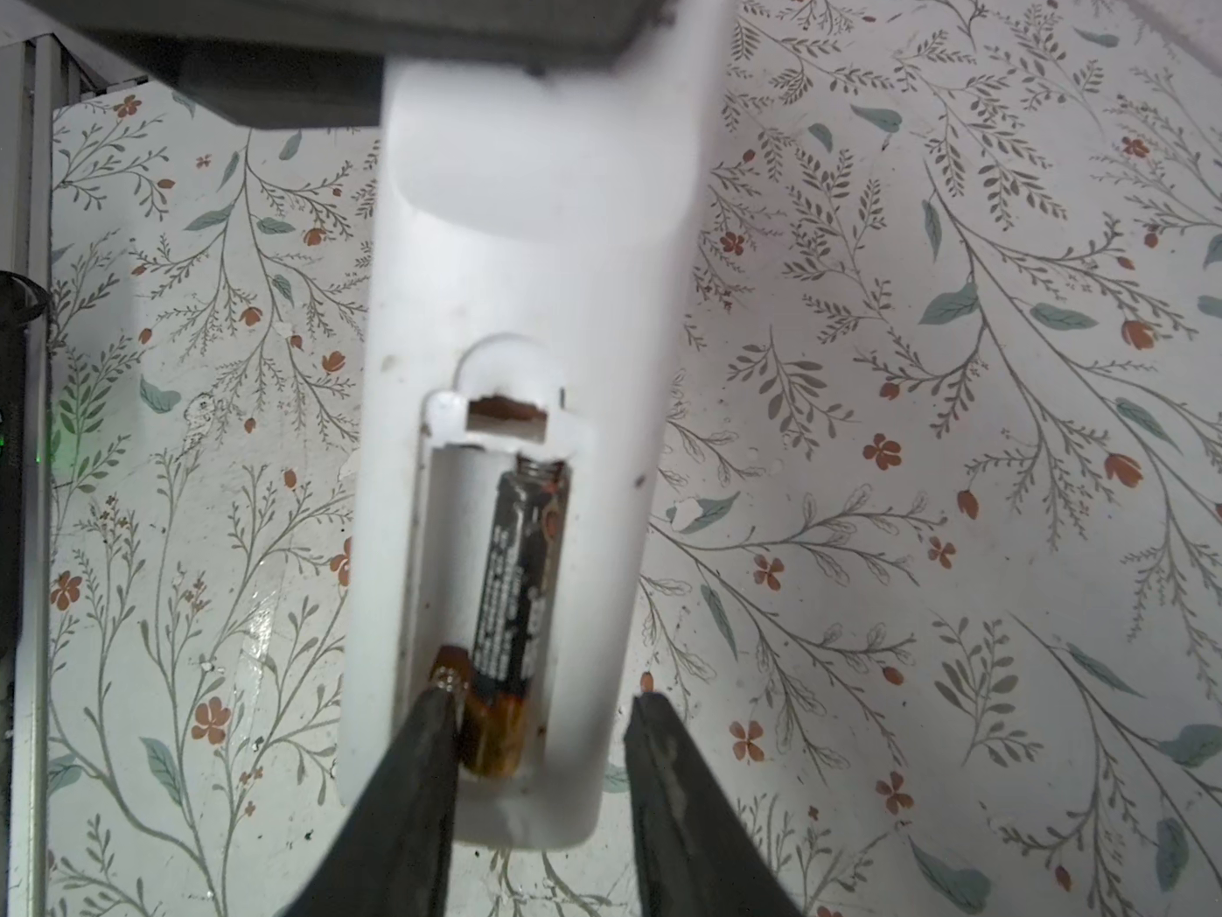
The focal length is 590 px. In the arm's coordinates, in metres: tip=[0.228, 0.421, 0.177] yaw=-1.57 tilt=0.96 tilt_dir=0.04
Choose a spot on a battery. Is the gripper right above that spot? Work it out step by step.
Battery: at (524, 545)
Spot straight below the gripper: (537, 724)
Gap right in the image: about 0.000 m
Gap up in the image: about 0.021 m
Image right, in the arm's axes = (cos(yaw), sin(yaw)) = (cos(-1.57), sin(-1.57)) = (0.001, -1.000)
Image up, in the arm's axes = (-sin(yaw), cos(yaw)) = (1.000, 0.001)
Move = gap right * image right + gap up * image up = 0.000 * (0.001, -1.000) + 0.021 * (1.000, 0.001) = (0.021, 0.000) m
Target = tip + move = (0.228, 0.421) + (0.021, 0.000) = (0.249, 0.421) m
Distance to move = sqrt(0.021^2 + 0.000^2) = 0.021 m
Lined up (within 0.02 m)? 0.021 >= 0.02, so no
